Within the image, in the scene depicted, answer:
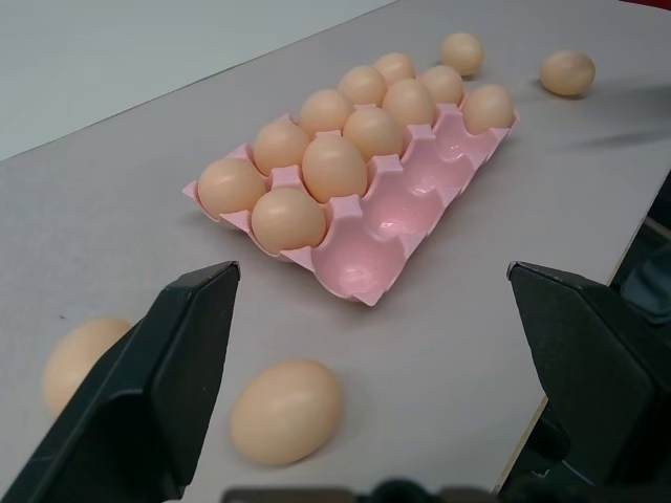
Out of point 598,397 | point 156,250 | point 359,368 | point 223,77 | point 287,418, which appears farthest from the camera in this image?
point 223,77

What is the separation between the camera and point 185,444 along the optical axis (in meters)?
0.070

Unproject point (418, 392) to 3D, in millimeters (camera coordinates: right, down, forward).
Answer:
(39, 66, 195)

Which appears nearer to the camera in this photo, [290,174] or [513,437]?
[513,437]

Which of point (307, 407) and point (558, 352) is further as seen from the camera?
point (307, 407)

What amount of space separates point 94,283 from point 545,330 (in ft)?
0.757

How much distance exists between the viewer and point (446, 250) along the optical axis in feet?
0.855

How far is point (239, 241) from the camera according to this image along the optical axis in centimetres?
25.7

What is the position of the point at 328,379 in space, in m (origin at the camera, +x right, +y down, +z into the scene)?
(-0.003, 0.052, 0.170)

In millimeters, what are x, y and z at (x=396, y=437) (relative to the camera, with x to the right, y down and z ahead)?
(27, 81, 181)

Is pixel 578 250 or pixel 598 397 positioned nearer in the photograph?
pixel 598 397

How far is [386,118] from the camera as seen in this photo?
267 mm

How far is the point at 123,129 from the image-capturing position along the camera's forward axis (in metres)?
0.327

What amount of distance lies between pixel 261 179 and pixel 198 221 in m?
0.053

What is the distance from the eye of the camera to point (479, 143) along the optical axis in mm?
298

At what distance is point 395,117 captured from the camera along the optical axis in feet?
0.953

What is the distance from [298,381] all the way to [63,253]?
17.4 cm

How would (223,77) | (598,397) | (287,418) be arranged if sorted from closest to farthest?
(598,397)
(287,418)
(223,77)

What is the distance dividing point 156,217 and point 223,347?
0.201 meters

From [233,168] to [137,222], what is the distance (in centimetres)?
7.8

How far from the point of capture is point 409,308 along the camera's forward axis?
22.9 cm

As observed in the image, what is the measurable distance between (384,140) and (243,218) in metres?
0.103

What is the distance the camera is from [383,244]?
234 mm
